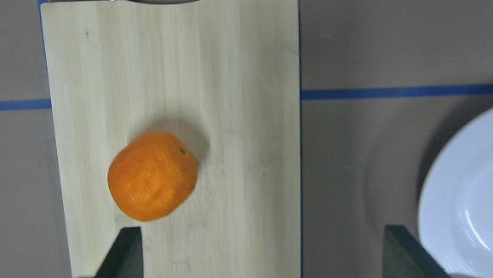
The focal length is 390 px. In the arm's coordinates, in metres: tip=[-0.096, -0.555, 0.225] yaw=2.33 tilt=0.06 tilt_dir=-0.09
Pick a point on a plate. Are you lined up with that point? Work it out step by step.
Plate: pixel (458, 220)
Going straight down, the gripper lands at: (254, 119)
Error right in the picture ~ 0.199 m
Error up in the picture ~ -0.106 m
Picture right, in the arm's axes = (cos(yaw), sin(yaw)) = (cos(2.33), sin(2.33)) = (-0.688, 0.725)
Picture up, in the arm's axes = (-sin(yaw), cos(yaw)) = (-0.725, -0.688)
Move = error right * picture right + error up * picture up = 0.199 * (-0.688, 0.725) + (-0.106) * (-0.725, -0.688) = (-0.060, 0.217) m
Goal = tip + move = (-0.096, -0.555) + (-0.060, 0.217) = (-0.156, -0.338) m
Length of the move = sqrt((-0.060)**2 + 0.217**2) = 0.225 m
Lined up (within 0.02 m)? 0.225 >= 0.02, so no
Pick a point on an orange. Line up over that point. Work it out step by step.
Orange: pixel (153, 174)
Going straight down, the gripper lands at: (254, 119)
Error right in the picture ~ -0.083 m
Error up in the picture ~ -0.029 m
Picture right, in the arm's axes = (cos(yaw), sin(yaw)) = (cos(2.33), sin(2.33)) = (-0.688, 0.725)
Picture up, in the arm's axes = (-sin(yaw), cos(yaw)) = (-0.725, -0.688)
Move = error right * picture right + error up * picture up = -0.083 * (-0.688, 0.725) + (-0.029) * (-0.725, -0.688) = (0.078, -0.040) m
Goal = tip + move = (-0.096, -0.555) + (0.078, -0.040) = (-0.018, -0.595) m
Length of the move = sqrt(0.078**2 + (-0.040)**2) = 0.088 m
Lined up to begin with (within 0.02 m)? 0.088 >= 0.02, so no
